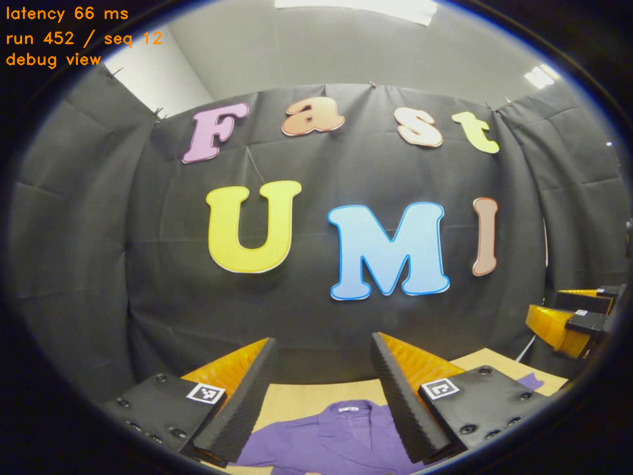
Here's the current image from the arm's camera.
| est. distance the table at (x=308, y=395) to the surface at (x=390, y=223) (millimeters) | 695 |
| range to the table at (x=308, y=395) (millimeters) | 507 |
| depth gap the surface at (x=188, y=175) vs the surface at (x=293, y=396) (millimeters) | 181 |
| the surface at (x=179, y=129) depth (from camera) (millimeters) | 708 |
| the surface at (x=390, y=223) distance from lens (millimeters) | 617 |
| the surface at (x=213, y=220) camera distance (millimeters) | 654 |
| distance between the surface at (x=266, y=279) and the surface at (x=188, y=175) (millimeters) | 550 |
